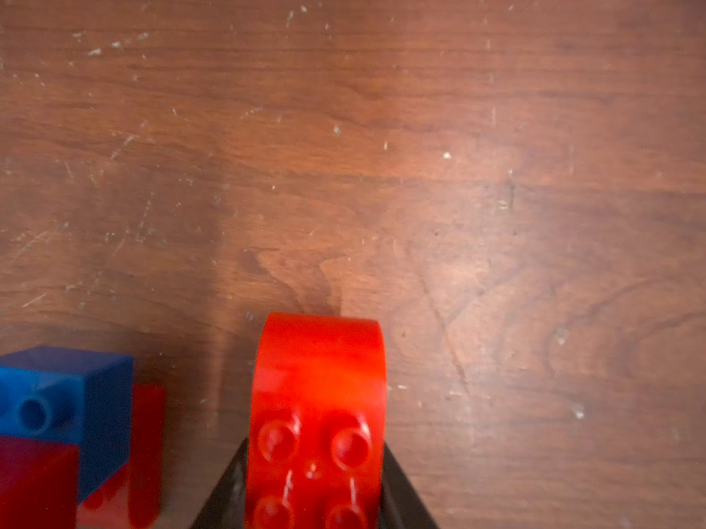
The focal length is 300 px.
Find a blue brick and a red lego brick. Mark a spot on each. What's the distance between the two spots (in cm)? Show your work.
Blue brick: pixel (47, 393), depth ≈ 7.2 cm
Red lego brick: pixel (337, 426), depth ≈ 7.0 cm
Difference in the image plane ≈ 7.0 cm
Depth difference = 7.2 − 7.0 = 0.2 cm
Distance = √(difference in the image plane² + depth difference²) = √(7.0² + 0.2²) = 7.0 cm
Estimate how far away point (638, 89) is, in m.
0.100
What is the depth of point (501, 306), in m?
0.105
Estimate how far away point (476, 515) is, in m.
0.108
